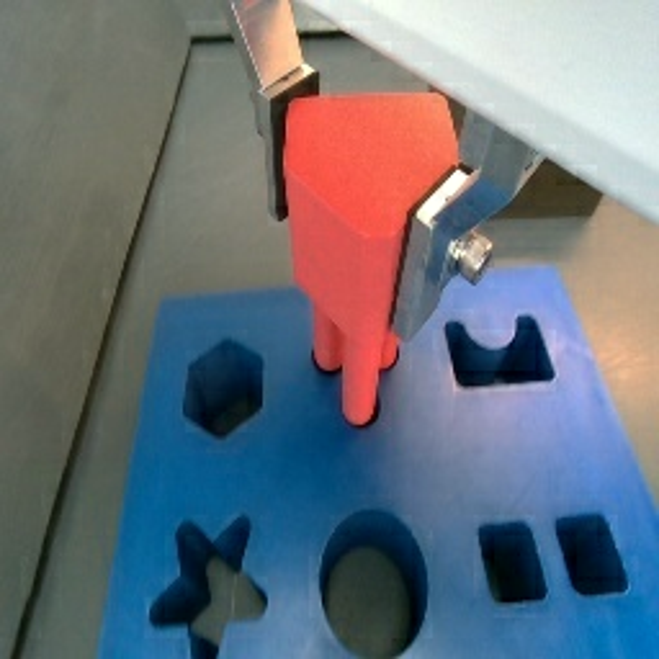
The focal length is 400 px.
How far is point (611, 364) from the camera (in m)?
0.26
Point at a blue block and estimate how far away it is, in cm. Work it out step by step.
Location: (510, 500)
Endpoints: (132, 463), (634, 463)
Span in the image = 634 - 132 = 502 px
True span ≈ 22.8 cm
Distance = focal length * true span / span in the image = 400 * 22.8 / 502 = 18.2 cm
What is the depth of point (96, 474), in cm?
23.8
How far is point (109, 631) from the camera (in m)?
0.16
